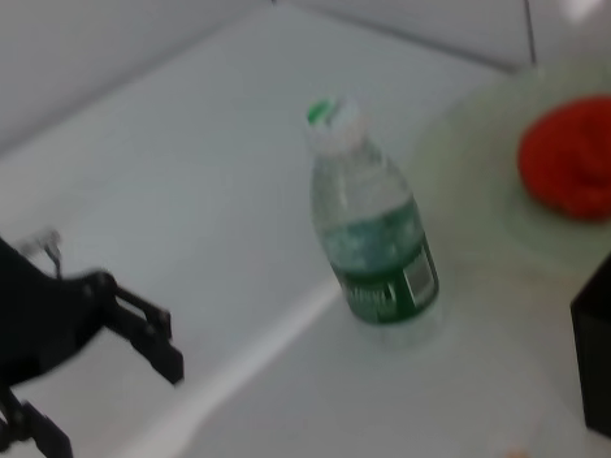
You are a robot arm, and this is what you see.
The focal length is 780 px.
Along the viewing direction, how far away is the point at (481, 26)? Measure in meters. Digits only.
0.696
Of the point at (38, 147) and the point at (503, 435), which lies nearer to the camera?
point at (503, 435)
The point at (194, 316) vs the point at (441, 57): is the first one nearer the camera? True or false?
true
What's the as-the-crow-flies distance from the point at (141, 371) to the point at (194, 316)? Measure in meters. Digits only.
0.055
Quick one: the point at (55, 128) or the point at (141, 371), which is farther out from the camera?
point at (55, 128)
